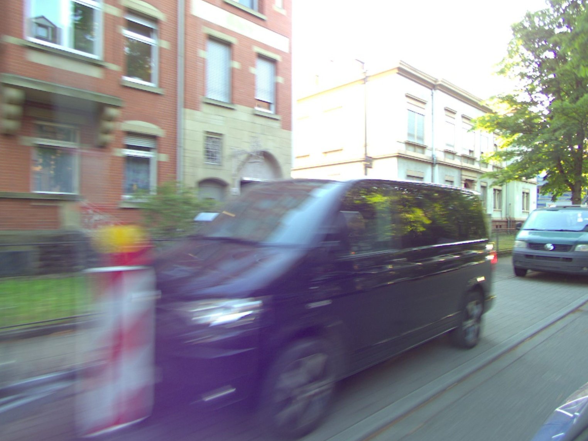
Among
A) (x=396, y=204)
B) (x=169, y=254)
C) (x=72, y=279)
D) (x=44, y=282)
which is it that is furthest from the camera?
(x=72, y=279)

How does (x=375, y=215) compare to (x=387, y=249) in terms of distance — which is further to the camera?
(x=375, y=215)

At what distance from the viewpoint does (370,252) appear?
3.31 metres

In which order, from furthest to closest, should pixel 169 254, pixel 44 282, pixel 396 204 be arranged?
pixel 44 282 → pixel 396 204 → pixel 169 254

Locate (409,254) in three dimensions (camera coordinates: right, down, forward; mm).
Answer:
(1046, 295, 3616)

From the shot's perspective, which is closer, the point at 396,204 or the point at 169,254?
the point at 169,254

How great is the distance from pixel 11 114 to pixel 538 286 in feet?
42.3

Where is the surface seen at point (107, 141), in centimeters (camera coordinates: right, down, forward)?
(-531, -217, 1049)

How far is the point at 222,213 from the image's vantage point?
145 inches

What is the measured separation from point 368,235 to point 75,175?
9.69m

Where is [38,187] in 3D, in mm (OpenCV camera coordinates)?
(-7077, -876, 10032)

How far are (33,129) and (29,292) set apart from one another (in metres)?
5.47

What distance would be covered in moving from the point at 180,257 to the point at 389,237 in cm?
187

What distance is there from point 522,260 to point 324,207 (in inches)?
389

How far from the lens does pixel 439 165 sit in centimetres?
2476

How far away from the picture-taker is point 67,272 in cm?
869

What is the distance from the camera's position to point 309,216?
3.09 m

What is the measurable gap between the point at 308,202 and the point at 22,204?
793 centimetres

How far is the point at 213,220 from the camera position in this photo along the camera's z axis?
3.68 meters

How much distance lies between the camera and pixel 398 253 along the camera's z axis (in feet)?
11.6

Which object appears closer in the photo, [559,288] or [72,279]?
[72,279]

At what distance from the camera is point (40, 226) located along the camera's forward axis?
9558 mm

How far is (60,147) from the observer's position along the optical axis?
10276mm
